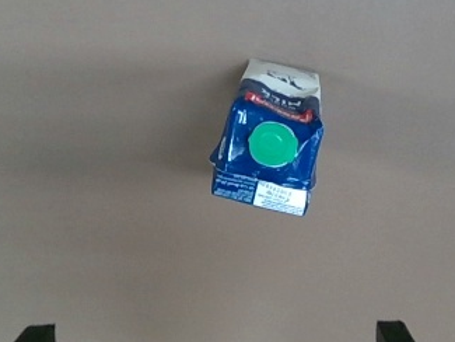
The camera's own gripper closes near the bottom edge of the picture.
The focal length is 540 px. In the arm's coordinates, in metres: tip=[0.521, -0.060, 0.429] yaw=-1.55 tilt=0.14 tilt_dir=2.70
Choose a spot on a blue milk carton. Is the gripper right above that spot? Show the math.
Blue milk carton: at (263, 159)
Where the gripper would land: (254, 139)
Offset right in the picture ≈ 0.007 m
Offset up in the picture ≈ -0.013 m
Picture right, in the arm's axes = (cos(yaw), sin(yaw)) = (cos(-1.55), sin(-1.55)) = (0.021, -1.000)
Picture up, in the arm's axes = (-sin(yaw), cos(yaw)) = (1.000, 0.021)
Move = offset right × picture right + offset up × picture up = 0.007 × (0.021, -1.000) + (-0.013) × (1.000, 0.021) = (-0.013, -0.007) m
Target = tip + move = (0.521, -0.060) + (-0.013, -0.007) = (0.508, -0.067) m
Length of the move = √((-0.013)² + (-0.007)²) = 0.015 m
Lined up (within 0.02 m)? 0.015 < 0.02, so yes
